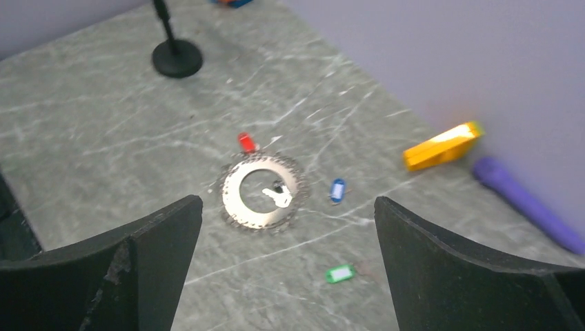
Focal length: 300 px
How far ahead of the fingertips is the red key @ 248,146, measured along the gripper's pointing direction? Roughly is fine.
About 32 centimeters along the axis.
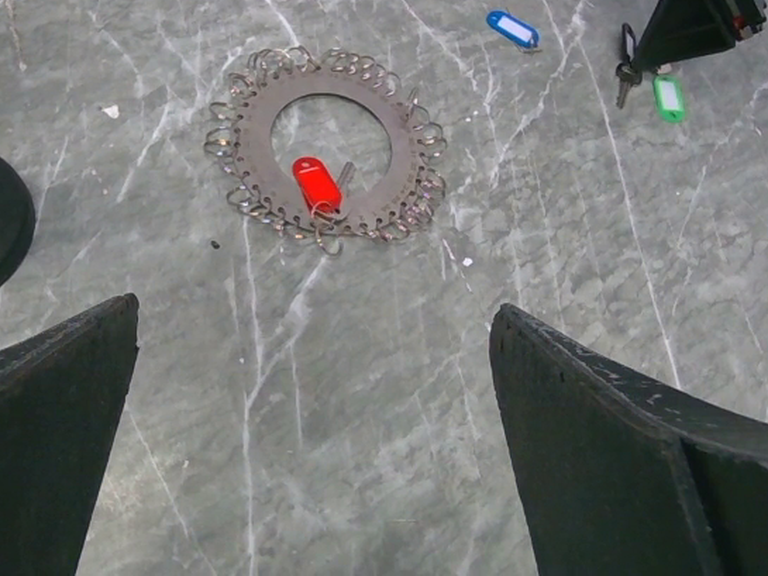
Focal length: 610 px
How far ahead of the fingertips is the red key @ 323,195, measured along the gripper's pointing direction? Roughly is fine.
About 20 centimeters along the axis.
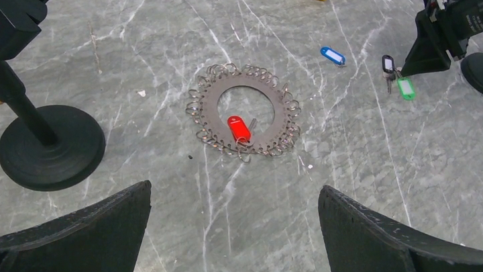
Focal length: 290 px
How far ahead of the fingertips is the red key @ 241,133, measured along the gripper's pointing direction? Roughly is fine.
About 20 centimeters along the axis.
